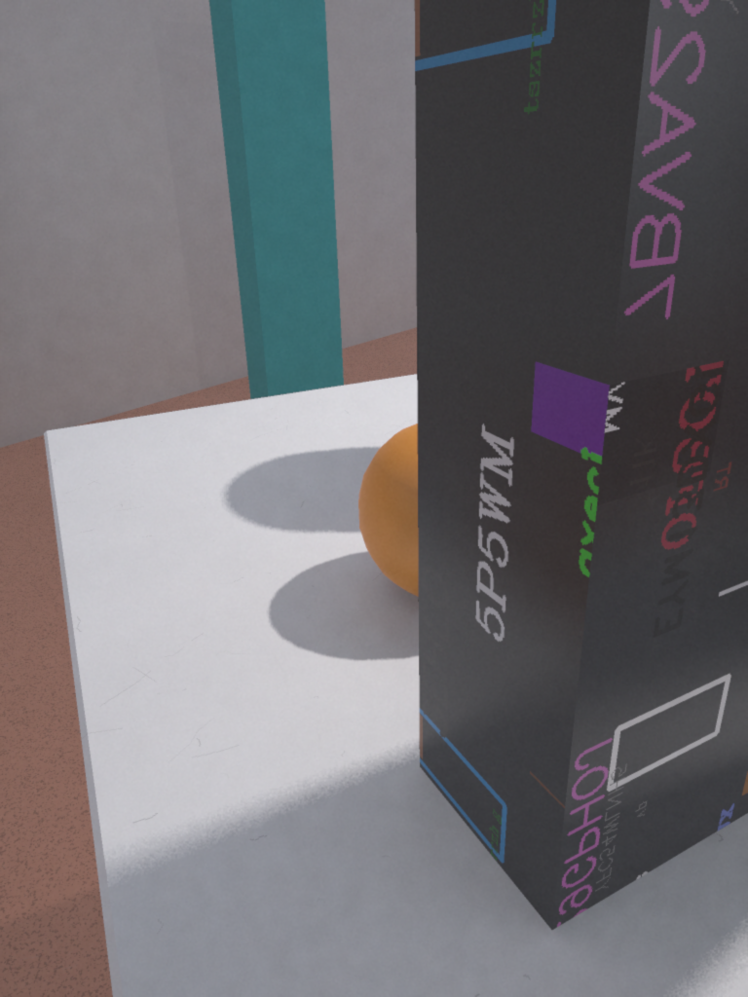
Depth comparison of pixel (551, 18) and pixel (454, 628): the farther is pixel (454, 628).
Pixel (585, 594) has a depth from the camera of 11.8 cm.
Straight-line distance, pixel (379, 267) to pixel (551, 18): 476.8 cm.
